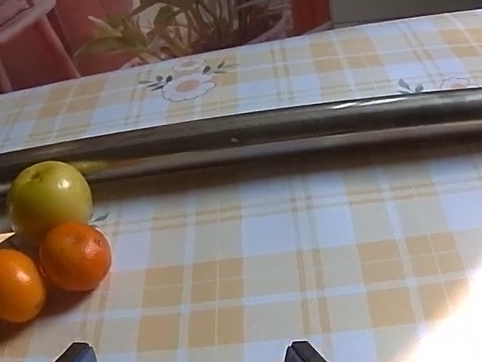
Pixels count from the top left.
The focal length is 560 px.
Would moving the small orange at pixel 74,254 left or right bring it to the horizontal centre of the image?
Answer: Right.
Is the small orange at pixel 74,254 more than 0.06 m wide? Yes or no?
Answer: No.
